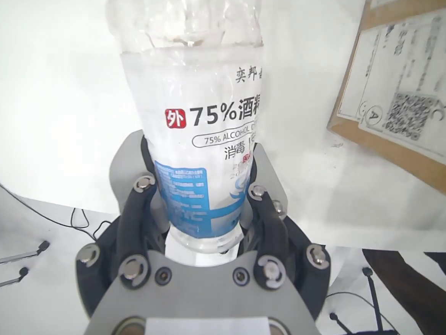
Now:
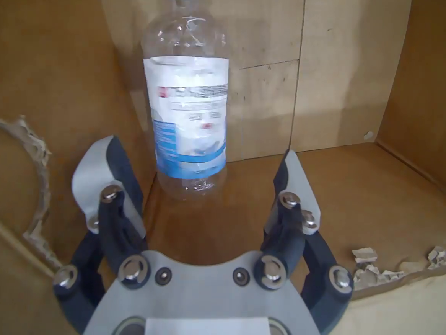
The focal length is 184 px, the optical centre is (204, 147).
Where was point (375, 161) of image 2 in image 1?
out of view
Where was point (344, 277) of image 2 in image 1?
on the gripper
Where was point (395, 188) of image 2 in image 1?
out of view
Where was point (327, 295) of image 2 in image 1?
on the gripper
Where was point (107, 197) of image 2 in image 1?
on the gripper
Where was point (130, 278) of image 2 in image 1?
on the gripper
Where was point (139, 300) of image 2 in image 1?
on the gripper
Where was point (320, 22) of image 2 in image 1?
out of view
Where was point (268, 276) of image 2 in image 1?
on the gripper
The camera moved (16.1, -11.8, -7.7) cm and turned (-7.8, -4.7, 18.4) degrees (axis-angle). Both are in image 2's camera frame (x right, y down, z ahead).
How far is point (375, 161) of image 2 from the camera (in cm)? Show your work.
Same point in image 1: out of view, so can't triangulate
Estimated depth ≈ 19.8 cm
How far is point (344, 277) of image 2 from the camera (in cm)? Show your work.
Same point in image 1: it moves with the camera, so can't triangulate
Estimated depth ≈ 6.0 cm
